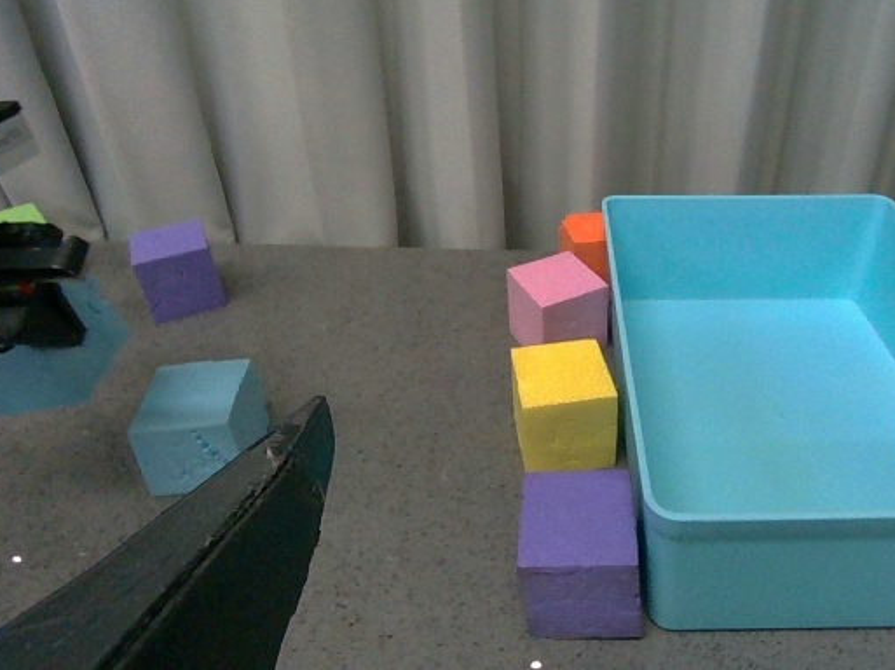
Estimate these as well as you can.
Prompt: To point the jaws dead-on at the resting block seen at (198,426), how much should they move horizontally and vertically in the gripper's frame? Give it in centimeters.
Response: Left by 21.5 centimeters and down by 22.0 centimeters

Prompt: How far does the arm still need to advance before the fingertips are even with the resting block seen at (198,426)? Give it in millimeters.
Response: About 228 millimeters

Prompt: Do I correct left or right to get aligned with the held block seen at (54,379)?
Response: Left

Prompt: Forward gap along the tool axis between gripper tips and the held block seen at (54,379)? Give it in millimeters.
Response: About 205 millimeters

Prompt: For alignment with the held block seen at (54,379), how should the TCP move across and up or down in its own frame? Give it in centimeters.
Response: Left by 26.7 centimeters and down by 16.6 centimeters

